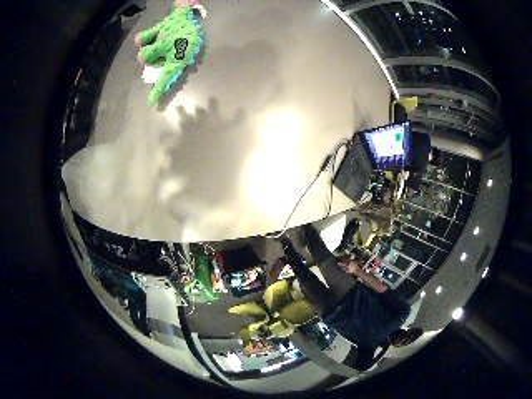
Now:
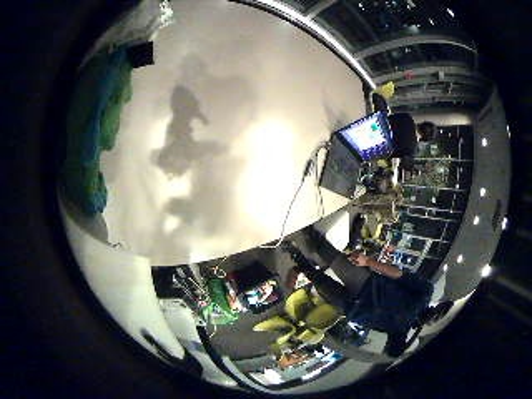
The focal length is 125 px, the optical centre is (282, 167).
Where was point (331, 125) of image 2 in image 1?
[357, 124]
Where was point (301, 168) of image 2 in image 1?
[319, 162]
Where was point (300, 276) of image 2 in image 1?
[285, 268]
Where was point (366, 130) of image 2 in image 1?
[389, 138]
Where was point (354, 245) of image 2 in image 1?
[344, 248]
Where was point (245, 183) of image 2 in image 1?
[258, 166]
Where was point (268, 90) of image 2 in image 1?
[300, 72]
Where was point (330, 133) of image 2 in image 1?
[353, 132]
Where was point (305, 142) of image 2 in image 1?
[327, 135]
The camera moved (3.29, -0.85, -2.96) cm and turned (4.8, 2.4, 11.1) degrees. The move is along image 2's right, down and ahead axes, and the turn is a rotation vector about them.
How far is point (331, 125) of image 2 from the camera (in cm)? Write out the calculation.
Same point in image 1: (357, 124)
Lens distortion: too large to triangulate
Estimated depth ≈ 55.1 cm
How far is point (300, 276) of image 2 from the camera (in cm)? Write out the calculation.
Same point in image 1: (285, 268)
Lens distortion: too large to triangulate
Estimated depth ≈ 127.9 cm
